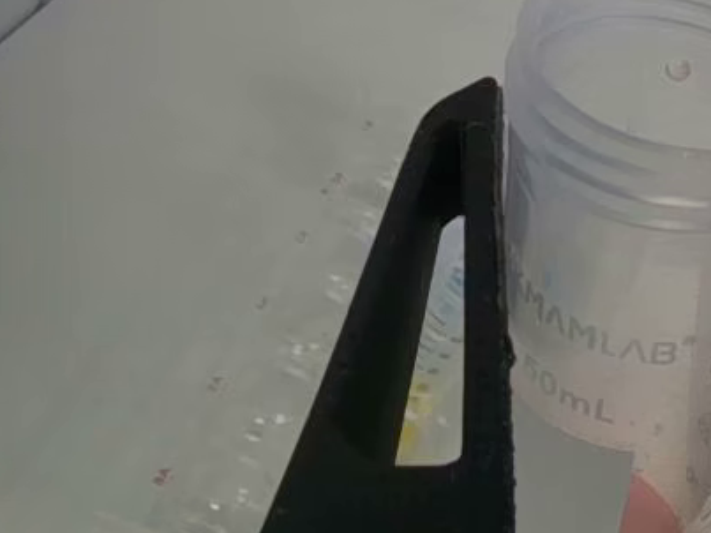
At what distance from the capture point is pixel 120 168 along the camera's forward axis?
1.764 feet

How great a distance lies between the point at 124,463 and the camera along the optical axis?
435mm

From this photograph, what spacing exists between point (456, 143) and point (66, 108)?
464 millimetres

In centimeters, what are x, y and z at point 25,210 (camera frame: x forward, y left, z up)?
(51.0, 13.7, 2.5)

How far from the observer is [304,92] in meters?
0.603

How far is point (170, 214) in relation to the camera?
0.524m

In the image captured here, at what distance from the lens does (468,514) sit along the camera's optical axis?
3.12 inches

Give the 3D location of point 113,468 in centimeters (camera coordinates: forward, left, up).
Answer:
(43.3, 8.3, -7.1)

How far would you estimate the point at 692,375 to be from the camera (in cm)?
11.6

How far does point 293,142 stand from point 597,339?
46.5 centimetres

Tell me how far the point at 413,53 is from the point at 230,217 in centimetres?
17.6

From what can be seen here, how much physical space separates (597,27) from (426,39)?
54.7 centimetres

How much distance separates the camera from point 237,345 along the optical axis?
1.575 feet

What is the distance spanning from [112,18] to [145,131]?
0.299 ft

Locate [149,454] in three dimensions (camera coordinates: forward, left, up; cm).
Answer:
(43.9, 7.2, -6.7)

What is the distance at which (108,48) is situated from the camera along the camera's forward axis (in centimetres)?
59.4

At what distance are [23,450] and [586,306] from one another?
353 millimetres

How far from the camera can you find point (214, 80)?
1.954 feet
